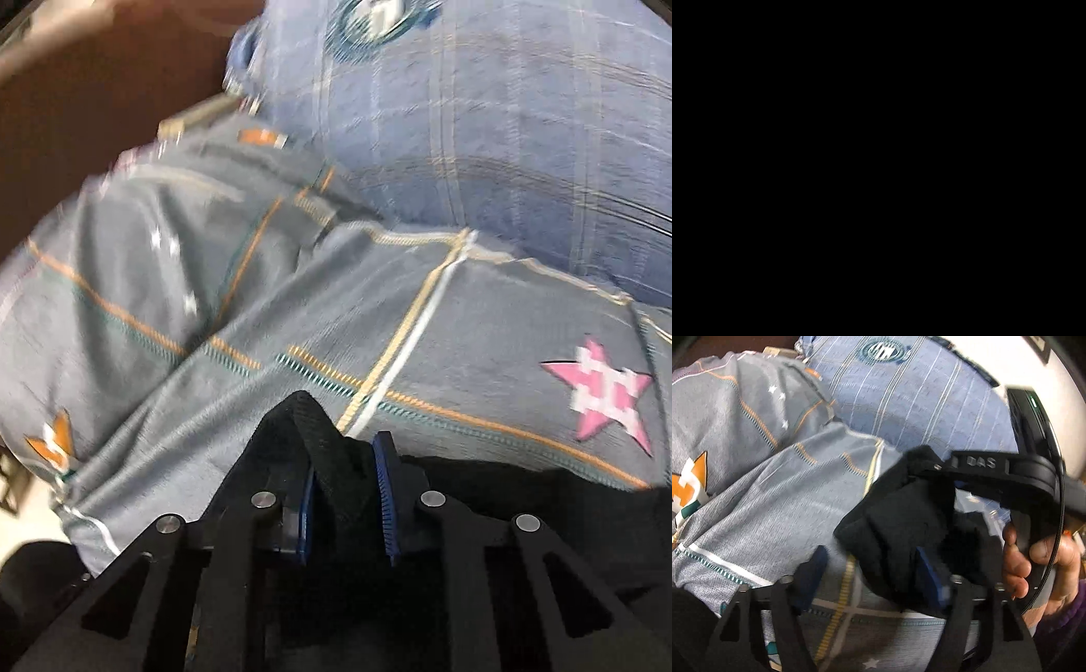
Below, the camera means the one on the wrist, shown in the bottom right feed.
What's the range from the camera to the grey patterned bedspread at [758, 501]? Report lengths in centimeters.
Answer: The camera is 12.7 cm from the grey patterned bedspread at [758, 501].
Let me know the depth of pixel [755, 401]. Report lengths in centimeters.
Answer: 14.3 cm, roughly.
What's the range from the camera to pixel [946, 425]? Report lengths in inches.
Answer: 16.1 in, roughly.
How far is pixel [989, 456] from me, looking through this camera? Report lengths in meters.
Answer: Close to 0.090 m.
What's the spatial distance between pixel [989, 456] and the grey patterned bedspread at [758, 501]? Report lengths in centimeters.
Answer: It comes to 20.3 cm.
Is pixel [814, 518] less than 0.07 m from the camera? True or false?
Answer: false
